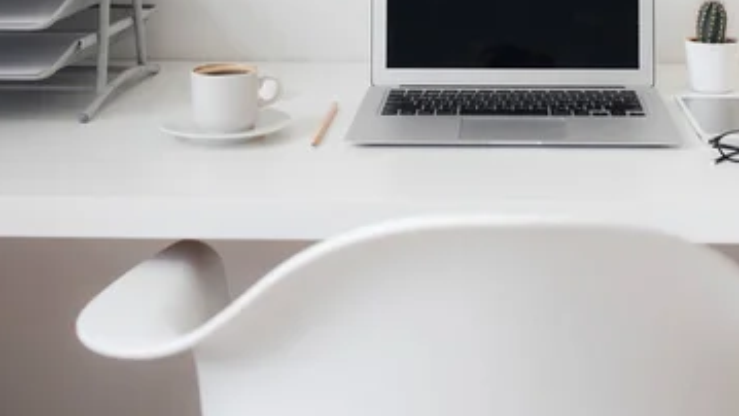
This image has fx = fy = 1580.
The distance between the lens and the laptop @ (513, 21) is 69.8 in.
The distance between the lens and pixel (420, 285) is 45.7 in.
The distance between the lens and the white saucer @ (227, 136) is 62.9 in.
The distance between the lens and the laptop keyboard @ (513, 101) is 68.3 in.
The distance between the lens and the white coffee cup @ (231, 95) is 63.4 in.
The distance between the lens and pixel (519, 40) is 69.9 in.
